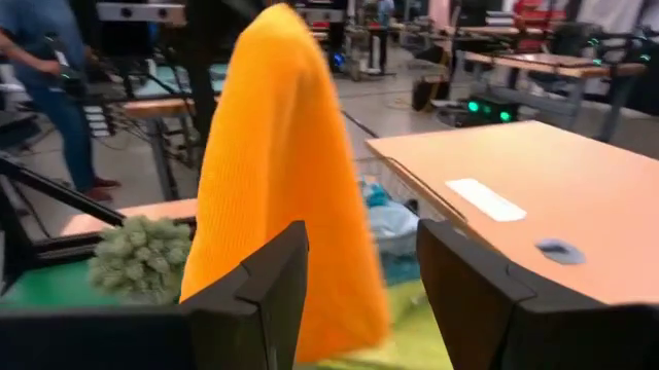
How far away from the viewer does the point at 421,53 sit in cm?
523.7

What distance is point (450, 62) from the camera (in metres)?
4.519

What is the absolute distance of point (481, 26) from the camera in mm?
4173

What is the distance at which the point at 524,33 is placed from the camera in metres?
3.900

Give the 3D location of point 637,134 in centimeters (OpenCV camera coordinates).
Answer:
(344.2, -55.6, 367.5)

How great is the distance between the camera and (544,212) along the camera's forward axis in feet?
2.425

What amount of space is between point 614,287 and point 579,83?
3114mm

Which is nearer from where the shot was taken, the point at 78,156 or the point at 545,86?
the point at 78,156

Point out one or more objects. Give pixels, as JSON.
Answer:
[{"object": "orange towel", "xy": [279, 175]}]

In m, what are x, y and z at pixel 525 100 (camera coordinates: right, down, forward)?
(1.954, -0.832, 3.280)

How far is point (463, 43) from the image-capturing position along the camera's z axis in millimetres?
4189

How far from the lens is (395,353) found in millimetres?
422

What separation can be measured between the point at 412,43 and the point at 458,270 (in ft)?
19.157

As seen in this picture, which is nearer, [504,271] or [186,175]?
[504,271]

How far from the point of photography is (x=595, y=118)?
3.555 m

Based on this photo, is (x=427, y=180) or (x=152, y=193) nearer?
(x=427, y=180)

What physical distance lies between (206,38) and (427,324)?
452 millimetres

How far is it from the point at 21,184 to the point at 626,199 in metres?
1.249
